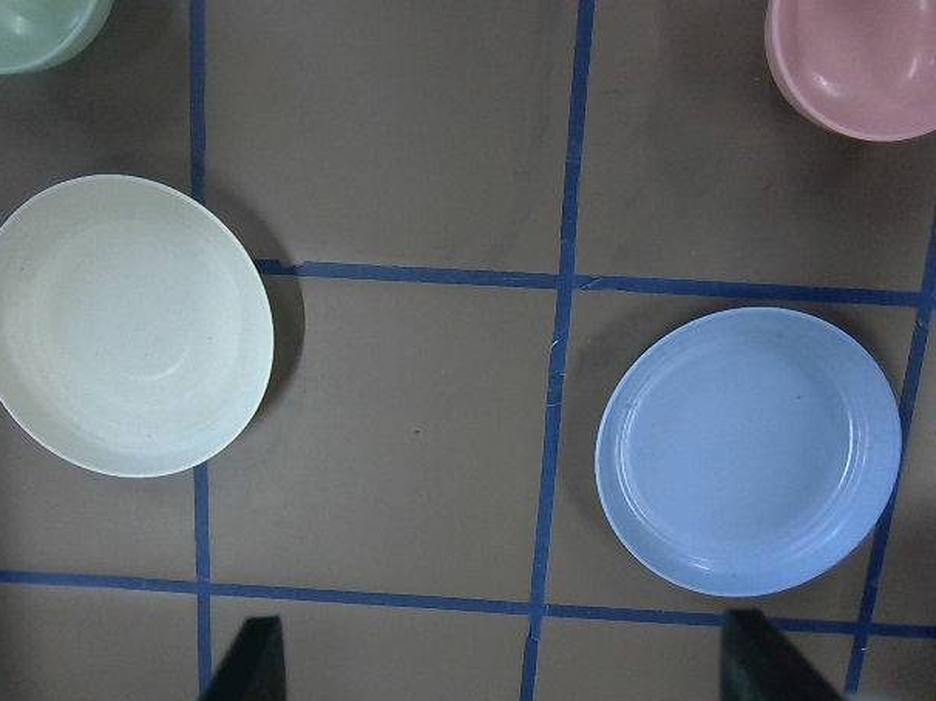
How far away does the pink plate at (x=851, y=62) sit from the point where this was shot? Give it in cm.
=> 44
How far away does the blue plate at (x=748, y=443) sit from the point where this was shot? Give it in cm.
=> 50
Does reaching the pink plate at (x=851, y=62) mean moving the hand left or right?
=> right
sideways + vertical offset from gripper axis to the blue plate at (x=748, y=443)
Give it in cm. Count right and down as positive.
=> 20, 3
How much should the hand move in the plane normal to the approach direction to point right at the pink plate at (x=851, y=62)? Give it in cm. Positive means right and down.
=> 24, -21
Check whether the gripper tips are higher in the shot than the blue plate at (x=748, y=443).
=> no
